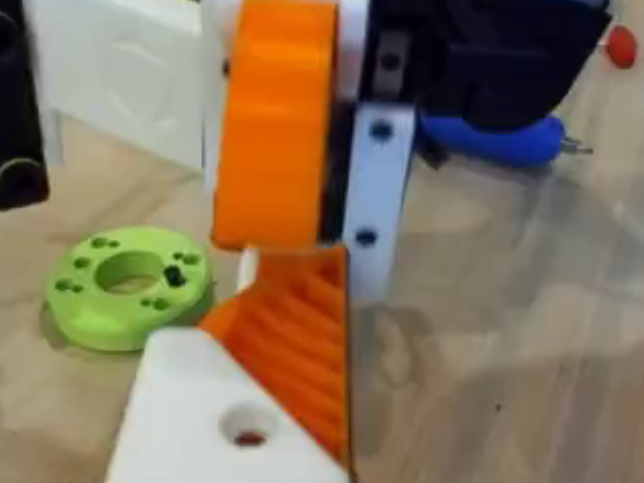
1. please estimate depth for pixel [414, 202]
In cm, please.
50.8 centimetres
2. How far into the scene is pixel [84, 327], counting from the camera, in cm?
38.1 centimetres
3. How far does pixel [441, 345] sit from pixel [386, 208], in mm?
178 millimetres
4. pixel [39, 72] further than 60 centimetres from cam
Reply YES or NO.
NO
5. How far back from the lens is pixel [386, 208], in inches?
9.4 inches
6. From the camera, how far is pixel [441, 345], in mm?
399 millimetres
